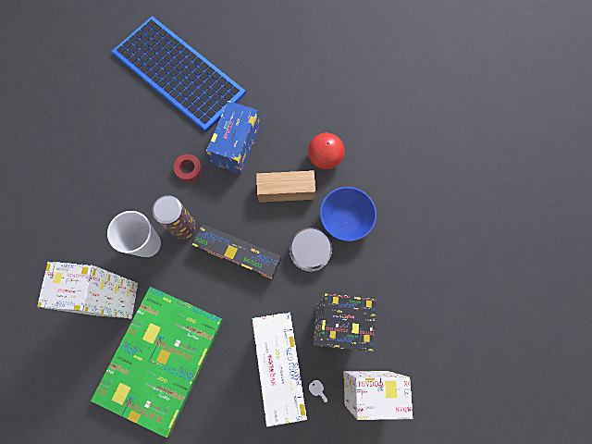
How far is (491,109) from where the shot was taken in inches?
39.49

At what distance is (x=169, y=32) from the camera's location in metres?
1.030

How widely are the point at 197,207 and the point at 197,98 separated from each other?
0.823ft

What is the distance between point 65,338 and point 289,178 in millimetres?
537

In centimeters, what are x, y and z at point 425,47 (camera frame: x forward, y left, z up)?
(104.4, -30.5, 41.2)

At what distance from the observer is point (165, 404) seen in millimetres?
807

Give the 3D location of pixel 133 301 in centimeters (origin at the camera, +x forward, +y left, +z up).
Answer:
(87.3, 32.0, -15.6)

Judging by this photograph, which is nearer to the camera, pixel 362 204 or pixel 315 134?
pixel 362 204

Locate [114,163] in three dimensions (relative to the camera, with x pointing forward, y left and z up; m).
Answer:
(0.958, 0.393, 0.127)

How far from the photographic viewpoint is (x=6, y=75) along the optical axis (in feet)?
3.319

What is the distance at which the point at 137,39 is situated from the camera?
1.021 meters

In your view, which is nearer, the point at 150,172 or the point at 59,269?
the point at 59,269

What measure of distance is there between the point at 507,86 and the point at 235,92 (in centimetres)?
62.3

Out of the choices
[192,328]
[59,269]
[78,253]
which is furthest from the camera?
[78,253]

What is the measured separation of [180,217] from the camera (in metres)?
0.803

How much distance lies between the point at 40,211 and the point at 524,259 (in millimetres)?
1013

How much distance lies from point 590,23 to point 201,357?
46.32 inches

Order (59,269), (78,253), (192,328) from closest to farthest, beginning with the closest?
(59,269), (192,328), (78,253)

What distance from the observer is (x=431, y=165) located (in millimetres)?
965

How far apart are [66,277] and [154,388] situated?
0.274 m

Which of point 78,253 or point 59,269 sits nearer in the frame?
point 59,269

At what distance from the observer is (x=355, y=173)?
3.144ft

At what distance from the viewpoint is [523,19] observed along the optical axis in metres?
1.068
